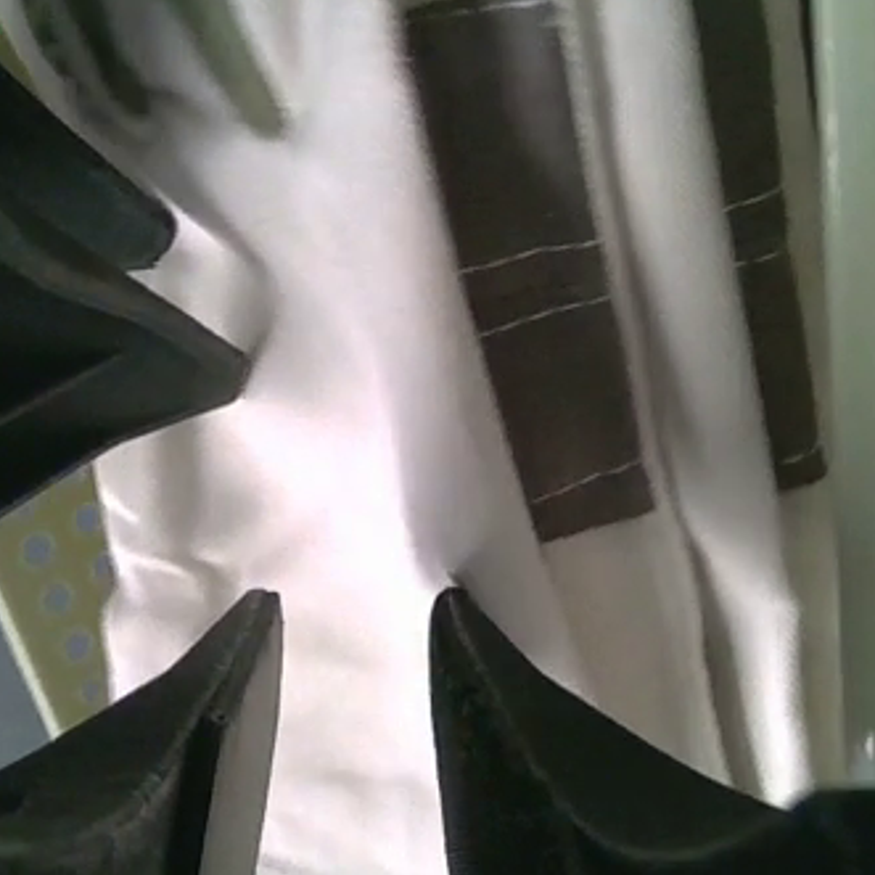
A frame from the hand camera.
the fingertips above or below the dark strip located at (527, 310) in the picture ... Below
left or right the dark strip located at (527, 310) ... Right
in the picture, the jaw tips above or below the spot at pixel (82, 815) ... Above
